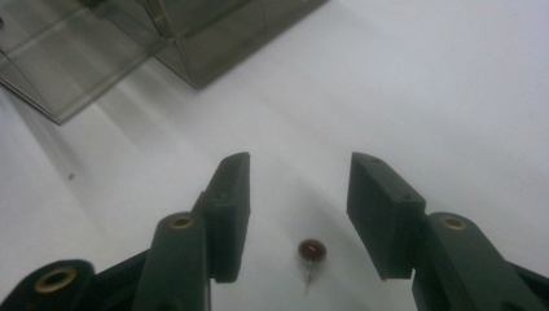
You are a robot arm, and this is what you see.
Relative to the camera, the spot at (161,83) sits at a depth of 7.2 inches.
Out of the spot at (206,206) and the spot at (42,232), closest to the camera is the spot at (206,206).
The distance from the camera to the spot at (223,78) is 7.1 inches.
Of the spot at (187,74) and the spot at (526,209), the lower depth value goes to the spot at (526,209).
